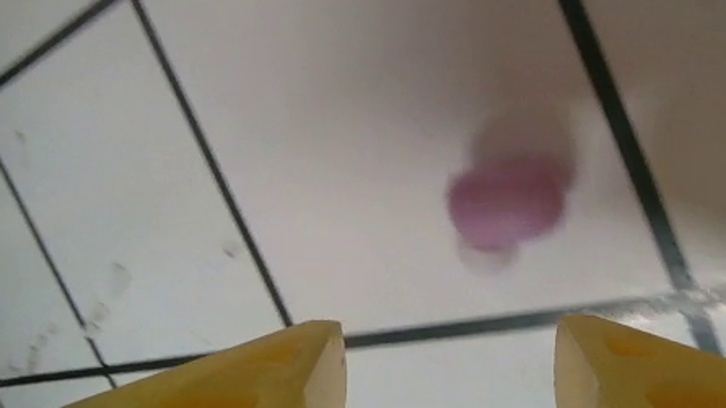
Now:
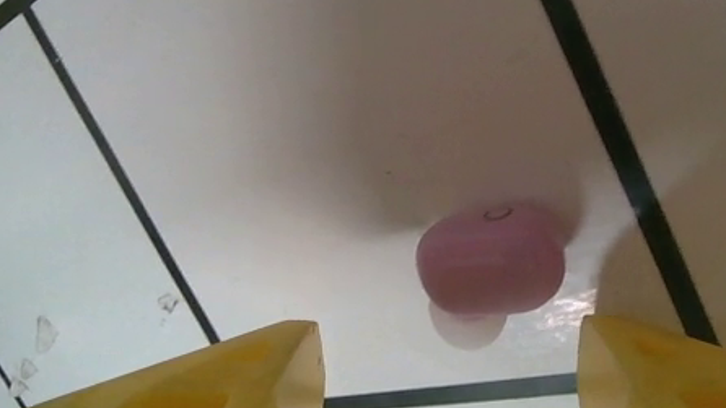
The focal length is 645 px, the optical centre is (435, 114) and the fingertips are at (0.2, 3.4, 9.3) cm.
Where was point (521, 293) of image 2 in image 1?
[531, 234]
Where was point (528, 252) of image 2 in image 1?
[536, 199]
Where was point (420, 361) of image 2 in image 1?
[445, 297]
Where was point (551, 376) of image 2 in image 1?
[555, 310]
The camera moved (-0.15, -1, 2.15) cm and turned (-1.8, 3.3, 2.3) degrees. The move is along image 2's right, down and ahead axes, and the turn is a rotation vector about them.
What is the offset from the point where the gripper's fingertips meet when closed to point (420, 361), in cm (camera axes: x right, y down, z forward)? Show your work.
In image 1: (445, 297)
Lens distortion: small
Corrected for the turn = (445, 297) rotated by (1.8, -3.3, -2.3) degrees = (415, 276)
Disparity in y = 276 − 361 = -85 px
Pixels from centre = 276 − 114 = 162 px
Depth = (focal length × move down − pixels from centre × move ahead) ÷ disparity = (645 × (-1) − 162 × 2.15) ÷ (-85) = (-645 − 348.3) ÷ (-85) = -993.3 ÷ (-85) = 11.7 cm
Right of the camera = (x − centre x) × depth ÷ focal length = (420 − 435) × 11.7 ÷ 645 = -0.3 cm
Down from the camera = (y − centre y) × depth ÷ focal length = (361 − 114) × 11.7 ÷ 645 = 4.5 cm
From the fingertips = (right, down, depth) − fingertips = (-0.3, 4.5, 11.7) − (0.2, 3.4, 9.3) = (-0.5, 1.1, 2.4) cm
If I closed now, would that point be between the fingertips? no
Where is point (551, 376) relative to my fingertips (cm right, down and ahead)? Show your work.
In image 1: (555, 310)
Lens distortion: small
Corrected for the turn = (555, 310) rotated by (1.8, -3.3, -2.3) degrees = (523, 282)
Disparity in y = 282 − 376 = -94 px
Pixels from centre = 282 − 114 = 168 px
Depth = (focal length × move down − pixels from centre × move ahead) ÷ disparity = (645 × (-1) − 168 × 2.15) ÷ (-94) = (-645 − 361.2) ÷ (-94) = -1006.2 ÷ (-94) = 10.7 cm
Right of the camera = (x − centre x) × depth ÷ focal length = (551 − 435) × 10.7 ÷ 645 = 1.9 cm
Down from the camera = (y − centre y) × depth ÷ focal length = (376 − 114) × 10.7 ÷ 645 = 4.3 cm
From the fingertips = (right, down, depth) − fingertips = (1.9, 4.3, 10.7) − (0.2, 3.4, 9.3) = (1.7, 0.9, 1.4) cm
If I closed now, would that point be between the fingertips? maybe
